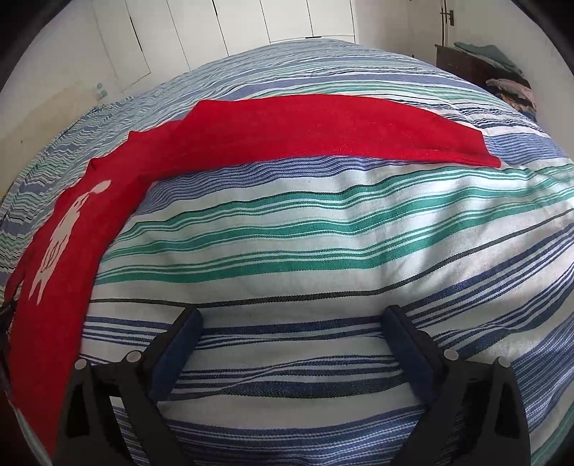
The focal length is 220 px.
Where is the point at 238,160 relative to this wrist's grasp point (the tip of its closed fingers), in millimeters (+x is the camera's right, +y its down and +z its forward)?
(-42, -102, 30)

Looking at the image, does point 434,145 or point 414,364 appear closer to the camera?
point 414,364

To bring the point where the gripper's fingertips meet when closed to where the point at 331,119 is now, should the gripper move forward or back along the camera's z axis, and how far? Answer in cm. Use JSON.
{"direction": "forward", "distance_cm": 3.8}

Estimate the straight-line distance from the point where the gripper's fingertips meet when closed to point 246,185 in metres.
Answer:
0.082

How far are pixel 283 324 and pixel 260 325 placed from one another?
0.034 feet

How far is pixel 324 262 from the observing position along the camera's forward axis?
10.2cm

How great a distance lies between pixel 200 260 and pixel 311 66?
1.447 ft

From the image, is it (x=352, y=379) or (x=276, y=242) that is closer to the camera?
(x=352, y=379)

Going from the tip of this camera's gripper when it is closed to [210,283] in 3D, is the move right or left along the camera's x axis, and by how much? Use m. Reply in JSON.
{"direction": "left", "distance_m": 0.041}

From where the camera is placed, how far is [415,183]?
11.7 cm

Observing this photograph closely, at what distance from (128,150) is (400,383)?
414mm

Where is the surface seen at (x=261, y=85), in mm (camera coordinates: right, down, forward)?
(-45, -249, 277)

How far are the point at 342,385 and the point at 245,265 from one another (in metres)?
0.071

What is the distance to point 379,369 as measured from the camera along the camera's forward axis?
70mm

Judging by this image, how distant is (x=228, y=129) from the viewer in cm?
18.1

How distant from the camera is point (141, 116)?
17.36 inches

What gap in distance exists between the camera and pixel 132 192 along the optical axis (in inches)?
6.84

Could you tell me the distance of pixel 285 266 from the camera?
0.103 meters

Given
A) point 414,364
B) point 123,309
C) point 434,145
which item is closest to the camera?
point 414,364

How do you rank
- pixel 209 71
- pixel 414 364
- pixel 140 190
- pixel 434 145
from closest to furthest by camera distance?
pixel 414 364 → pixel 434 145 → pixel 140 190 → pixel 209 71

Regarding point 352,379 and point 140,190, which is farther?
point 140,190

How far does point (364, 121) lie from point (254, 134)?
0.095 meters

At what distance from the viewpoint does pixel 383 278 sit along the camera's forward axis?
9.3 cm

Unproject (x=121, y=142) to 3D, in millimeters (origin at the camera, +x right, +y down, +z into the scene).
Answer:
(-367, -220, 335)

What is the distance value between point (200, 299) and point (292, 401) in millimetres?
65

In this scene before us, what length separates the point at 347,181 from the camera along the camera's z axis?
12.9 centimetres

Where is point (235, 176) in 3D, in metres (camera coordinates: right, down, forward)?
(-0.040, -0.049, 0.150)
